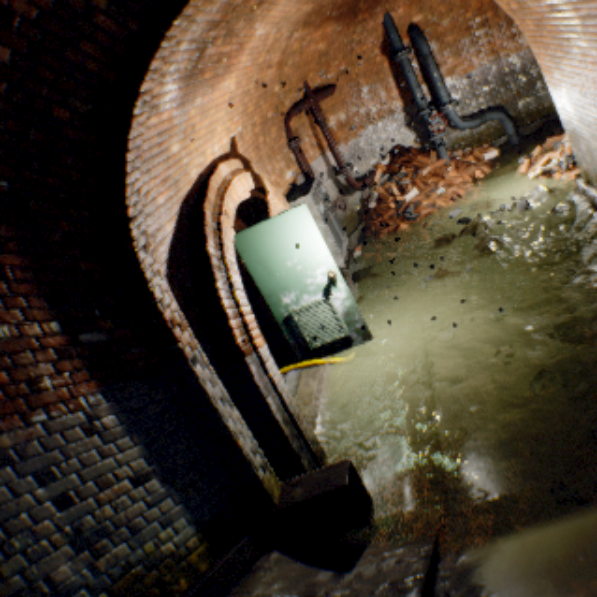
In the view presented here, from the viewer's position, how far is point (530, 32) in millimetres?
7628

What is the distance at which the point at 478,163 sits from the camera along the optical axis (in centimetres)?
1246

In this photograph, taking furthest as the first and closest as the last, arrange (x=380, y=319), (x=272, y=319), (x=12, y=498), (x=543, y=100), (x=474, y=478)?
(x=543, y=100), (x=380, y=319), (x=272, y=319), (x=474, y=478), (x=12, y=498)

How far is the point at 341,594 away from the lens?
4392 mm

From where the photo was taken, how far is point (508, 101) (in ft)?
42.3

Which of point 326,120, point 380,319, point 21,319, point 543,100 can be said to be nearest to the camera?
point 21,319

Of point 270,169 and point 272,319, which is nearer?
point 272,319

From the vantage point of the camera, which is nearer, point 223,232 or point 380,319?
point 223,232

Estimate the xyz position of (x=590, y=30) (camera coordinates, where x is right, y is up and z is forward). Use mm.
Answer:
(2832, 2599, 5283)

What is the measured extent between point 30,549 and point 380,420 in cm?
434

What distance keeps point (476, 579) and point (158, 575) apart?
2062 millimetres

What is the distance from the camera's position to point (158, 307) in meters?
4.74

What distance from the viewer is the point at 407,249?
37.5 feet

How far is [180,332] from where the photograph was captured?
492 centimetres

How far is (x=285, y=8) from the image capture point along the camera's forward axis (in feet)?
23.7

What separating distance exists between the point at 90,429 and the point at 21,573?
3.02 ft

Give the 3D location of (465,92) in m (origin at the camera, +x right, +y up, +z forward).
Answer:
(3.80, 4.70, 12.86)

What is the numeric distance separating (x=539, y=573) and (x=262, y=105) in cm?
773

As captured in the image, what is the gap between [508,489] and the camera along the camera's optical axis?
545 centimetres

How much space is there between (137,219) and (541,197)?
282 inches

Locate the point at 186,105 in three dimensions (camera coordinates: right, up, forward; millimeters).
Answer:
(-1027, 1823, 5589)

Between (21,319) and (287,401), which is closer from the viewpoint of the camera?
(21,319)

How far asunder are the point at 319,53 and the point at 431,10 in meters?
2.83
